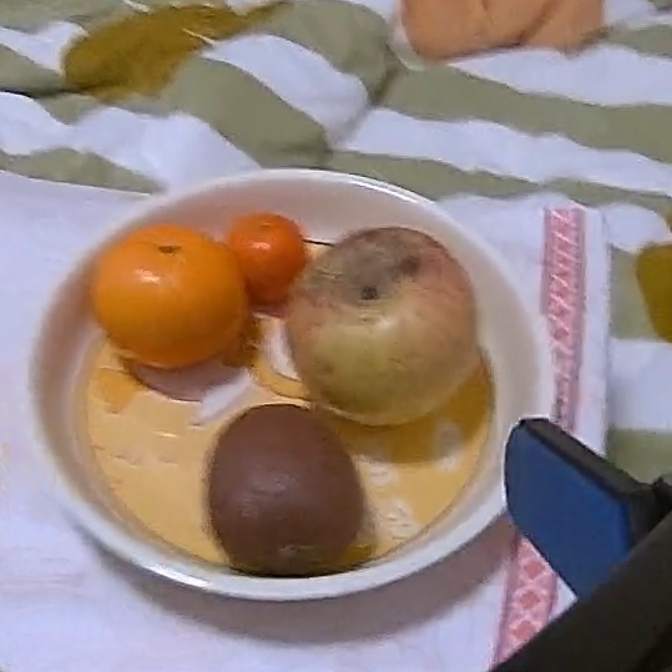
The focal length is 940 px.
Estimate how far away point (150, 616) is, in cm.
30.3
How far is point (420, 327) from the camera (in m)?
0.313
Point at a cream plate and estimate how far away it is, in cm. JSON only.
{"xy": [329, 202], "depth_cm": 41.5}
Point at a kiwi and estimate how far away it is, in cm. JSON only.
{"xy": [288, 505], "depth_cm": 28.7}
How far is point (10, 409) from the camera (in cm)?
37.0
